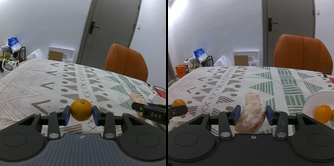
Say how far the patterned tablecloth at column 31, row 87 is from point column 42, row 28. In cm, please. Round it. Write numbers in words.
one hundred fifty-six centimetres
Which is more close to camera, the patterned tablecloth at column 31, row 87 or the rack at column 24, row 51?
the patterned tablecloth
I need to know which is nearer the camera, point column 117, row 128 or point column 42, row 28.
point column 117, row 128
I'd like the distance from the camera to point column 121, row 77. In cm, please. Round it. Write numbers in words.
forty-six centimetres
i need the depth for point column 79, row 120
In cm, please. Round it. Write numbers in words.
fourteen centimetres
Please report the distance between the lens and point column 23, row 50. In cm, please. Round it. Write numbers in words.
one hundred forty-two centimetres
Estimate the distance from the camera to point column 52, row 90. In cm, please. Round it. Write numbers in words.
twenty-five centimetres
How far off is point column 2, row 67 from whoever took this picture, in cm? Round it. Write numbers in words.
one hundred seventeen centimetres
